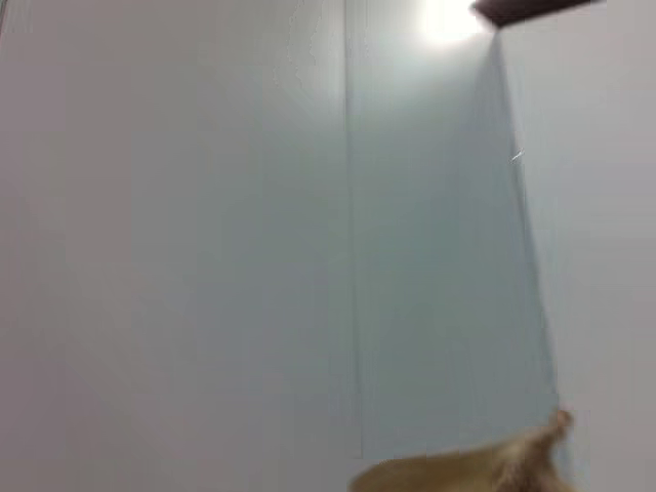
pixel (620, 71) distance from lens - 0.979 metres
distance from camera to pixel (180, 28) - 0.577 metres
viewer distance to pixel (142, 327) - 0.486 metres
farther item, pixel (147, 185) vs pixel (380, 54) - Pixel (380, 54)
